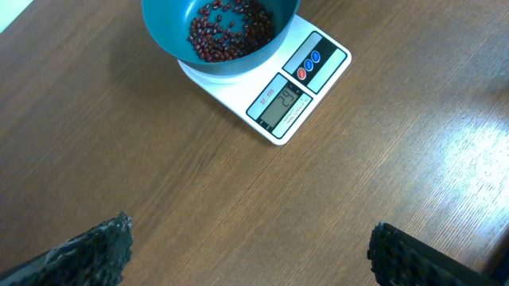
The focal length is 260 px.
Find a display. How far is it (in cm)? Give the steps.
Location: (283, 102)
Edges: (266, 122), (292, 91)
Size in the image = √((292 − 266)² + (122 − 91)²) = 40 px
True size ≈ 5.1 cm
Distance = focal length × true size ÷ size in the image = 260 × 5.1 ÷ 40 = 33.1 cm
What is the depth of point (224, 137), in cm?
33.9
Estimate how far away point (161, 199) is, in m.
0.332
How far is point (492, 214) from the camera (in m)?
0.284
